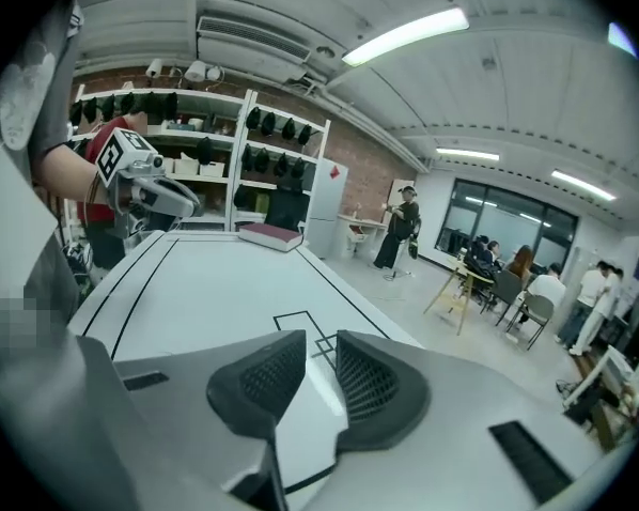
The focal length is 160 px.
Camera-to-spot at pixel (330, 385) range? 0.18 metres
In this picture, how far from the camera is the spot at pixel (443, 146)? 2.65 metres
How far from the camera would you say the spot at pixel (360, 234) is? 2.73 metres
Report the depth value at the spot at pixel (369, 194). 3.44 metres
